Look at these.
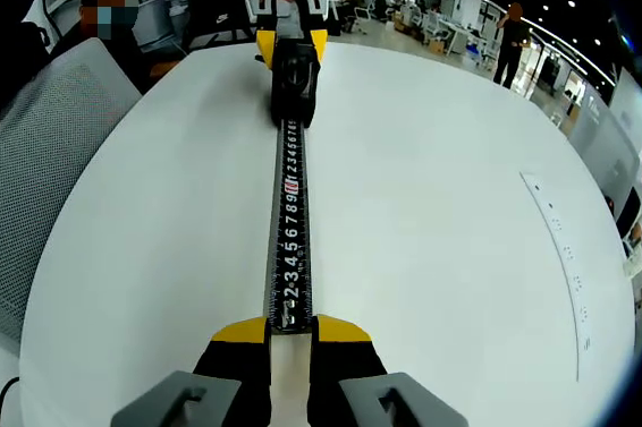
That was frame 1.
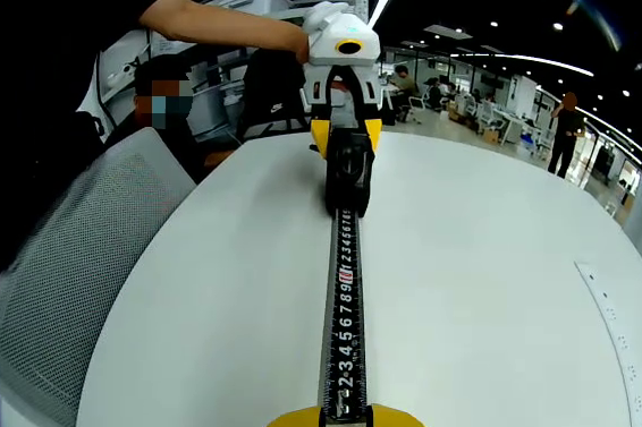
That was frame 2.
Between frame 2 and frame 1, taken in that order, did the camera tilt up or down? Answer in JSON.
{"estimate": "down"}
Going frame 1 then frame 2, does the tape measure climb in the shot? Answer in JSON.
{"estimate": "no"}
